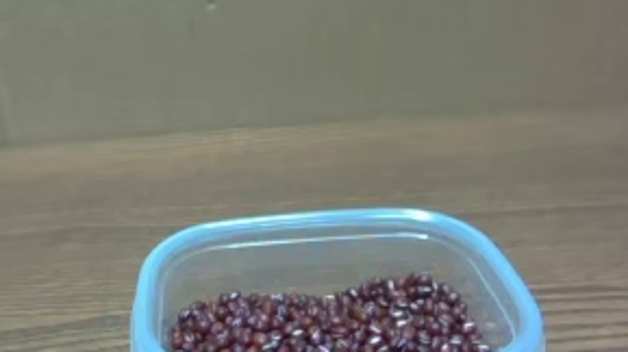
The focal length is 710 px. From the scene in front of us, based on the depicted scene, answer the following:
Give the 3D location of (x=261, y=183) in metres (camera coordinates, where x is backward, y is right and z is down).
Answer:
(-0.534, -0.041, 0.006)

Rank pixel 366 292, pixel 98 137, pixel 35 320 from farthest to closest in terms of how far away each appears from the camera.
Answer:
pixel 98 137, pixel 35 320, pixel 366 292

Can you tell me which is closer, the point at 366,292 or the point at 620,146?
the point at 366,292

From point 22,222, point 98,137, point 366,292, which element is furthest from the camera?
point 98,137

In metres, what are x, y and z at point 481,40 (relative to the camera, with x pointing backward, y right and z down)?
(-0.630, 0.135, -0.114)

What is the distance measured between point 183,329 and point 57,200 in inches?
9.18

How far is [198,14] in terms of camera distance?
580 millimetres

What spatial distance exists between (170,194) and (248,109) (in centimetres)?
13.7

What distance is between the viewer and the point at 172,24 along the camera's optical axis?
0.580 meters

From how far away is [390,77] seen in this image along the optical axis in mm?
633

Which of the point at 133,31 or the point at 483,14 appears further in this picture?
the point at 483,14

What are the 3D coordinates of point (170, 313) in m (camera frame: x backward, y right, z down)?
(-0.324, -0.067, 0.064)

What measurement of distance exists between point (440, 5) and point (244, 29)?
16.1cm

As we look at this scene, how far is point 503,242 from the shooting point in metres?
0.467

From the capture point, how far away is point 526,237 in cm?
47.0

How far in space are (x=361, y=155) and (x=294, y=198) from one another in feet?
0.281

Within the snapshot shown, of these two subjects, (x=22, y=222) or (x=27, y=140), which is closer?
(x=22, y=222)

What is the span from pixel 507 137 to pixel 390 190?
0.131 m

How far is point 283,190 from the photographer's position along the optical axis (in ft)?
1.718

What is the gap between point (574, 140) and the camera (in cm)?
59.6

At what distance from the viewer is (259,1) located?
0.584 metres

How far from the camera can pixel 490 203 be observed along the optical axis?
0.509 metres

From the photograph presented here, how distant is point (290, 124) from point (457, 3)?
16.8 centimetres
